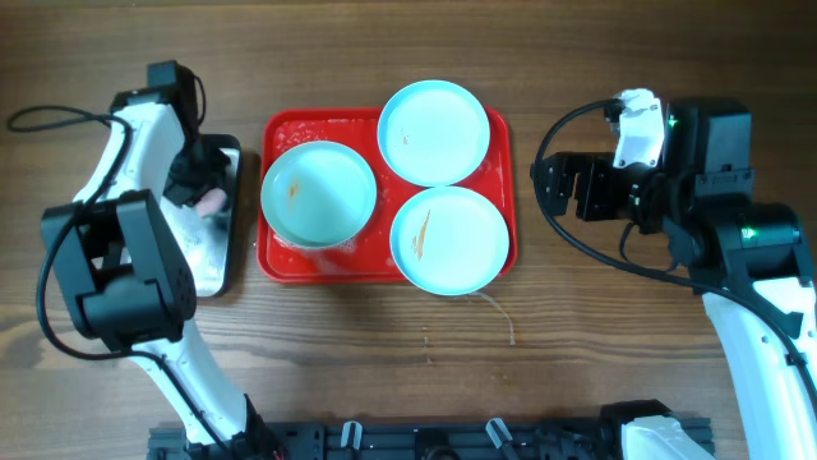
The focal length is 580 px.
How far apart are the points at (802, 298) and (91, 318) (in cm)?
56.8
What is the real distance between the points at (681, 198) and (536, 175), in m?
0.173
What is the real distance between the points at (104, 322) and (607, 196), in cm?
48.8
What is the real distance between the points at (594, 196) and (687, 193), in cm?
9.4
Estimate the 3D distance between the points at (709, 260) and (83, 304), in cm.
51.6
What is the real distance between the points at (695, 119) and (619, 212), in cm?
13.1
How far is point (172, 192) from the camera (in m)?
0.812
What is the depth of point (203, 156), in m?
0.778
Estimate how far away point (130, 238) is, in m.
0.491
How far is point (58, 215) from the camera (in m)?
0.487
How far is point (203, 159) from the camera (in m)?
0.781
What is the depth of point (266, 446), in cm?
71.5
